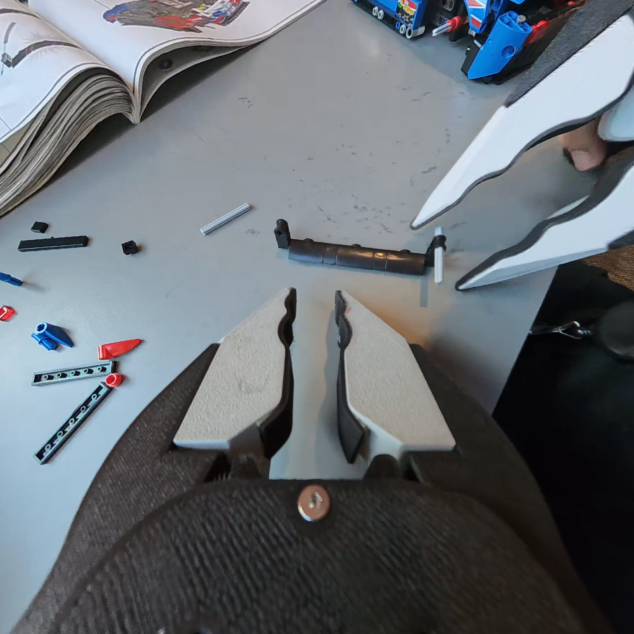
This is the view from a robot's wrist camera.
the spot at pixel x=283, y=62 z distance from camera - 25.3 centimeters
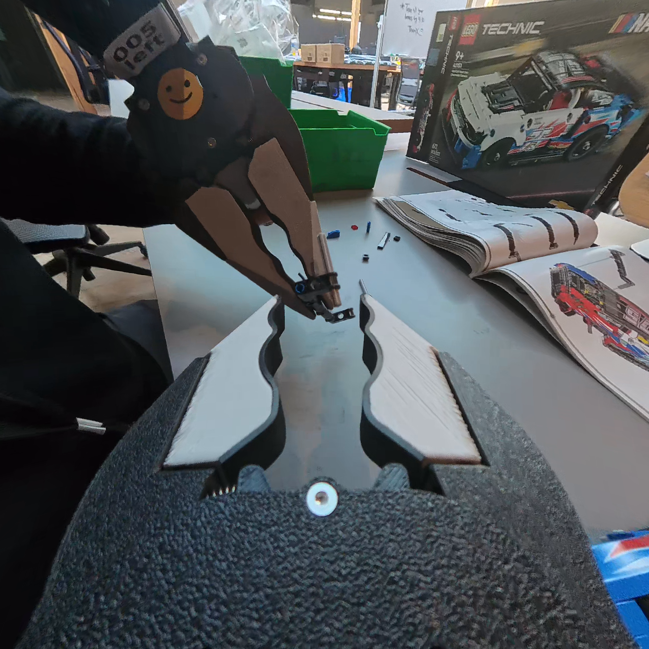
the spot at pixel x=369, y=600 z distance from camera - 4.0 centimeters
